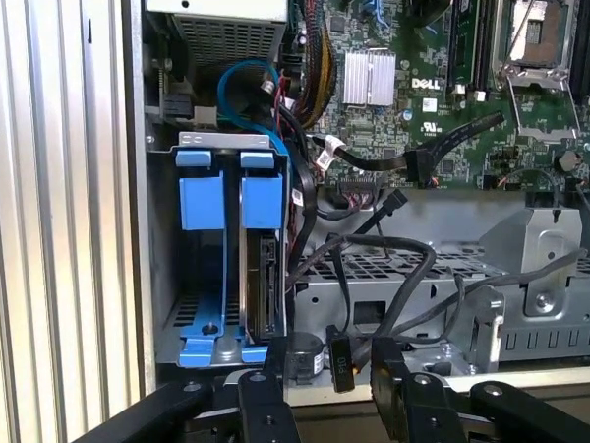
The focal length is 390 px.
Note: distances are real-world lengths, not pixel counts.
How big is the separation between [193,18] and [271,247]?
0.115 meters

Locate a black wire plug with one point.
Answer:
(342,359)

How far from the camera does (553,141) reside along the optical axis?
32.7cm

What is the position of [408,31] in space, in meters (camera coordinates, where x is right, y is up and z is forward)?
(0.097, 0.162, 0.331)

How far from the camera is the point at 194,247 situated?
1.110 ft

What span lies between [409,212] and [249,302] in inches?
8.45

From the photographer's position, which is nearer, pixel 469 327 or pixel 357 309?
pixel 469 327

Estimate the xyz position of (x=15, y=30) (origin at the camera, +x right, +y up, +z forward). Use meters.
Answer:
(-0.219, 0.149, 0.306)

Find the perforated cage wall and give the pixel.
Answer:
(453, 260)

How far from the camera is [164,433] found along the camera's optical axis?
9.2cm

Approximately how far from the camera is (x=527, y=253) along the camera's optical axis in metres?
0.291

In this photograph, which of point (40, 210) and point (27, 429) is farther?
point (27, 429)

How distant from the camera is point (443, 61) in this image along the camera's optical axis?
339mm

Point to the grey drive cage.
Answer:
[160, 284]

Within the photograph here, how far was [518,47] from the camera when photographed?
345mm

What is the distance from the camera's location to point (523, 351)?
30.1cm

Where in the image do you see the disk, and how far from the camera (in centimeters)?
(266,284), 21.1 centimeters

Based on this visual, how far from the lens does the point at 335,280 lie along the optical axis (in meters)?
0.276

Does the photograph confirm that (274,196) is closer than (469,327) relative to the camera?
Yes

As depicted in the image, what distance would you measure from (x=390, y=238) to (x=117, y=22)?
29.5 cm

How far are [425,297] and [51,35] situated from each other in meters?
0.354
